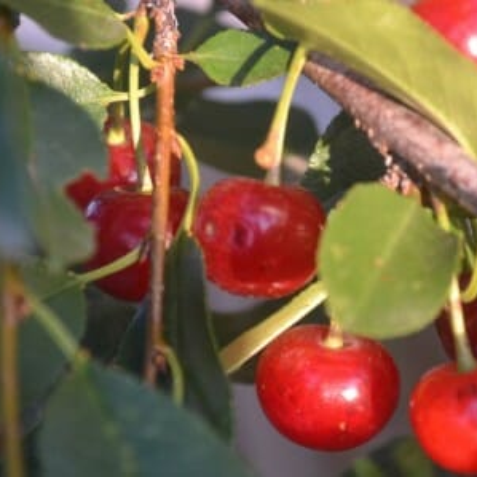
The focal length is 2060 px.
Set the gripper width for the ripe red cherry at [326, 388]: how wide is it? Measure in metres. -> about 0.020 m
Along the viewing direction, how far away is the thin green stem at [279, 120]? Measure in metres. -> about 0.282 m
the depth at the cherry stem at [134, 99]? Measure in metres. -> about 0.307 m
Can you measure the cherry stem at [134, 99] to the ripe red cherry at [326, 388]? Measure in metres. -> about 0.054 m
